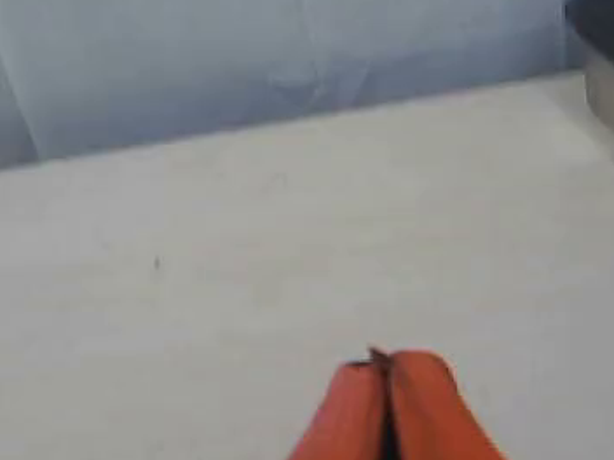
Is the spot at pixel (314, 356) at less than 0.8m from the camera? yes
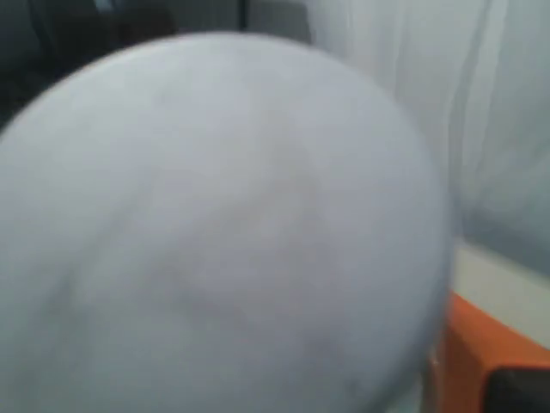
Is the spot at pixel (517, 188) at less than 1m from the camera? yes
